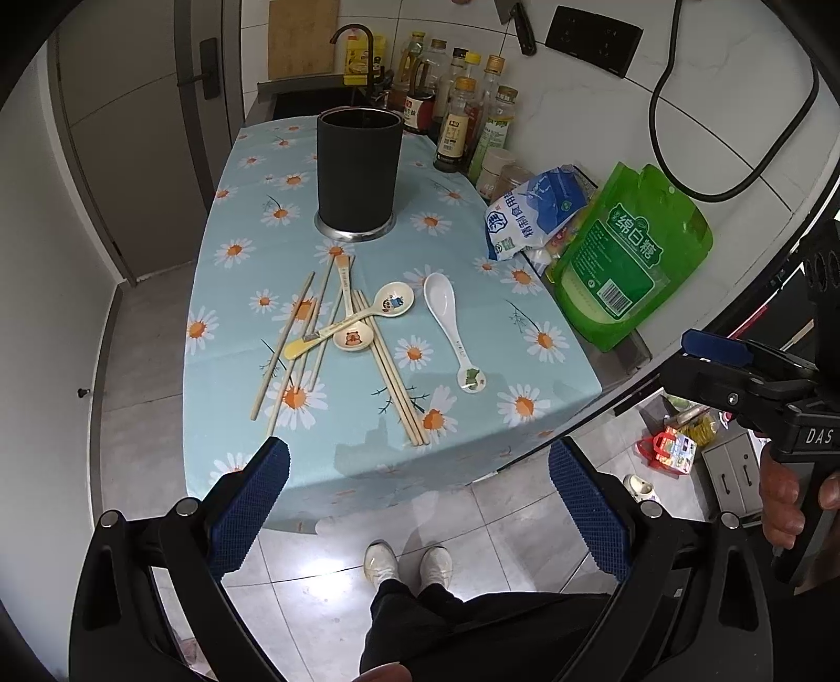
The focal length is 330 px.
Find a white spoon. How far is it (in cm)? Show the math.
Pixel: (447, 320)
Edges: (431, 274), (474, 393)
Apparent span = √((474 - 431)² + (393 - 274)²) = 127 px
Real span ≈ 14.3 cm
Distance from the camera = focal length × real span / apparent span = 330 × 14.3 / 127 = 37.2 cm
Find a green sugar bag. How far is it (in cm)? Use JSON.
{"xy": [630, 257], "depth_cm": 31.0}
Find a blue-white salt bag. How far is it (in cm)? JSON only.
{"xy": [536, 210], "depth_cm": 41.6}
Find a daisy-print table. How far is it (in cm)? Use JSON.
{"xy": [248, 396], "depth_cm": 28.5}
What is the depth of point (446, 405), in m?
0.316
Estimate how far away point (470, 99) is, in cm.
44.1
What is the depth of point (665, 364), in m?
0.117
